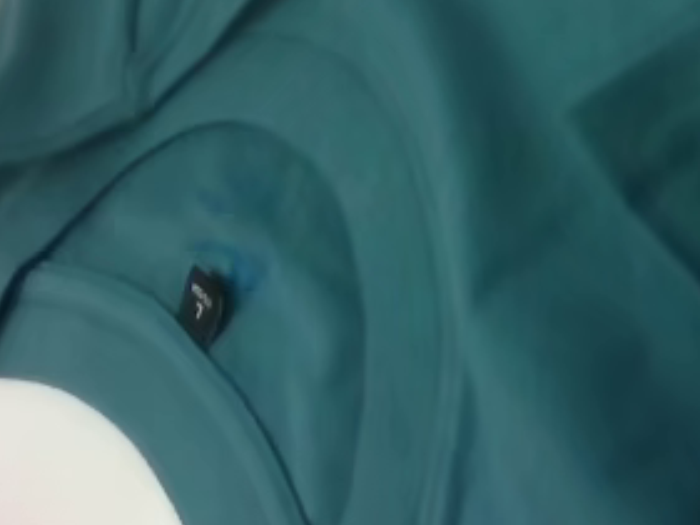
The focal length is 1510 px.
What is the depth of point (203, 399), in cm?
34.4
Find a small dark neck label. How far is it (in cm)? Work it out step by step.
Location: (200, 314)
Opposite edges: (195, 339), (213, 275)
Size in pixels = √((213 − 195)² + (339 − 275)²) = 66 px
Actual size ≈ 1.5 cm
Distance from the camera = focal length × actual size ÷ size in pixels = 1510 × 1.5 ÷ 66 = 34.3 cm
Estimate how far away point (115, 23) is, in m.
0.407
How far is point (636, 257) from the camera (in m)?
0.273
